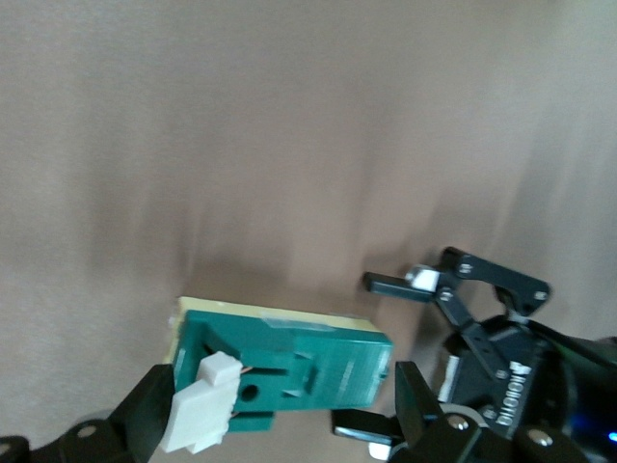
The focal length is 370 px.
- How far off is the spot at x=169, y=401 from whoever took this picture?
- 139 mm
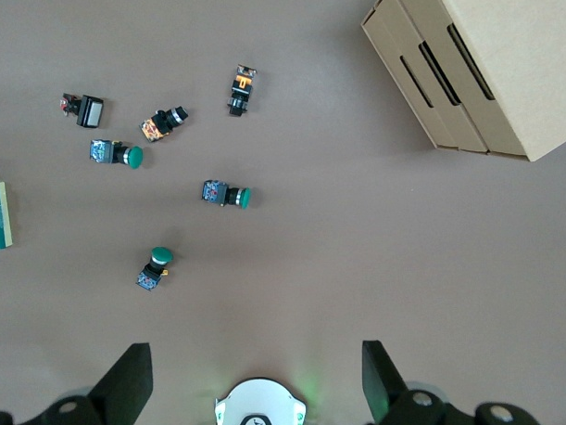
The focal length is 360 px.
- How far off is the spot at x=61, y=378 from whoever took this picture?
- 733 mm
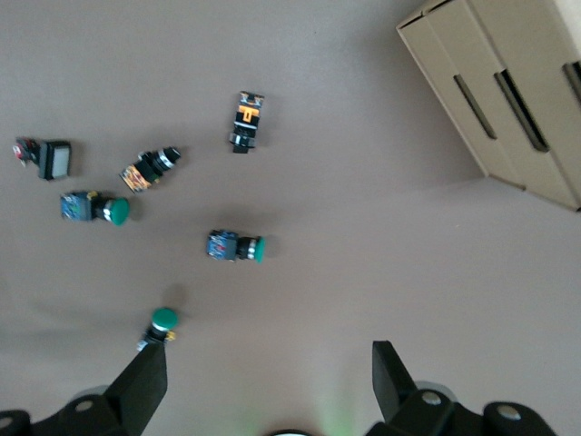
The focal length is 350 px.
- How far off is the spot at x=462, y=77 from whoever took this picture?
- 367 mm
